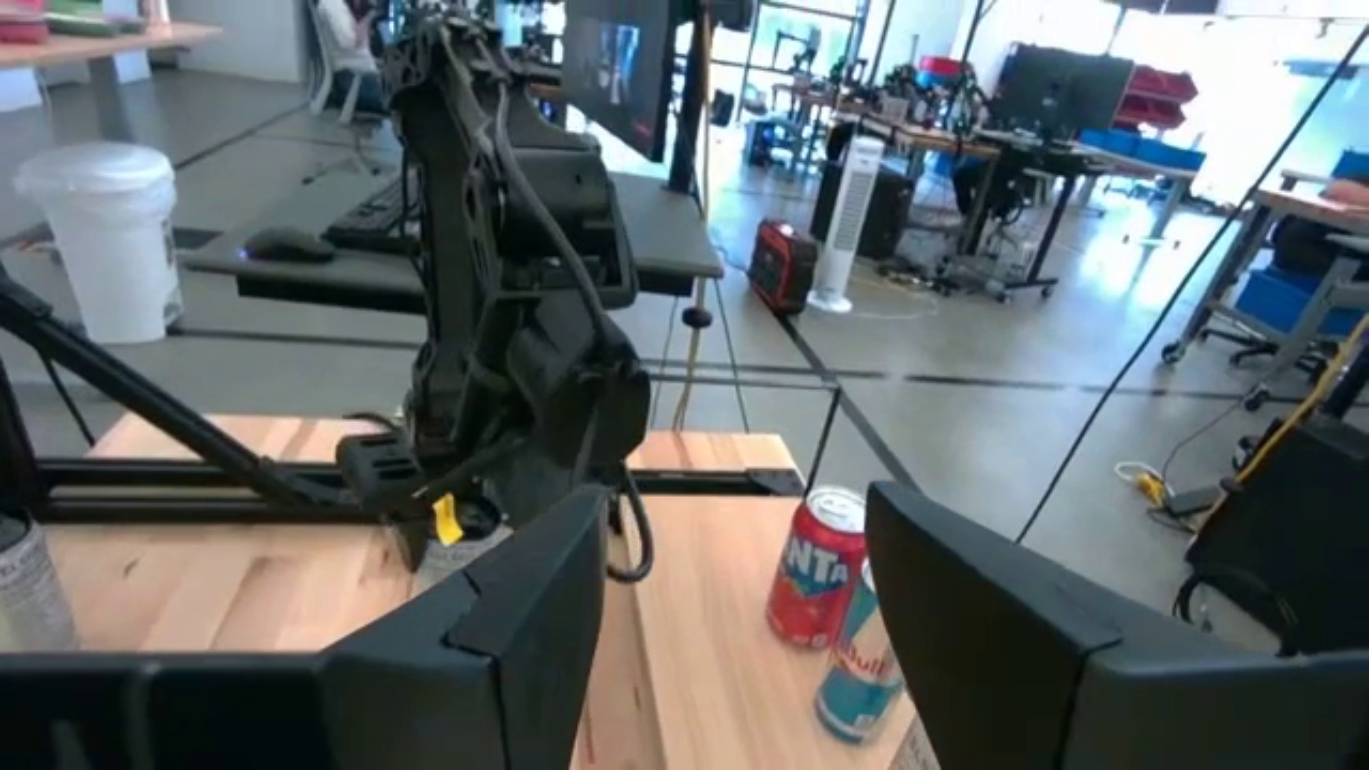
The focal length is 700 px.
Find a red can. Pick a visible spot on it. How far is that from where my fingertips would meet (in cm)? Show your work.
Where the fingertips would meet: at (746, 506), depth ≈ 10.9 cm
Red can: at (824, 548), depth ≈ 50.6 cm
Forward = object depth - fingertip depth = 50.6 - 10.9 = 39.7 cm
Right of the fingertips ≈ 9.6 cm
Down from the fingertips ≈ 9.9 cm
Total distance = sqrt(forward^2 + right^2 + down^2) = sqrt(39.7^2 + 9.6^2 + 9.9^2) = 42.0 cm
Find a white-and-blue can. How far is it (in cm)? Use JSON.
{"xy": [863, 685], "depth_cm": 45.6}
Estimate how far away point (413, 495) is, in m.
0.389
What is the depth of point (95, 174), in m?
2.213
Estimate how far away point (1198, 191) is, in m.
5.051
